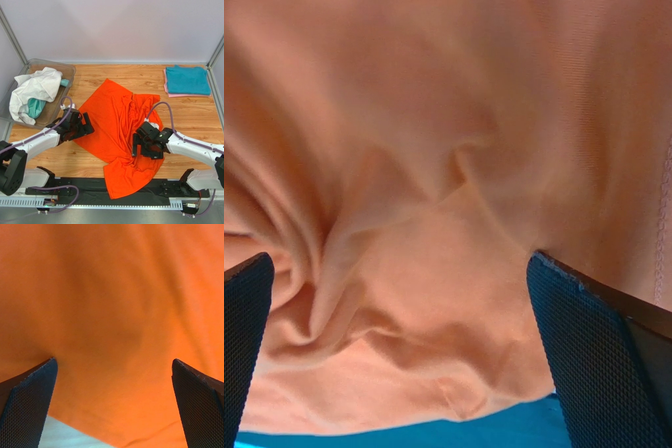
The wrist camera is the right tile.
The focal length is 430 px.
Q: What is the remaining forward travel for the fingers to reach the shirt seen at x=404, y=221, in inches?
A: 0.5 in.
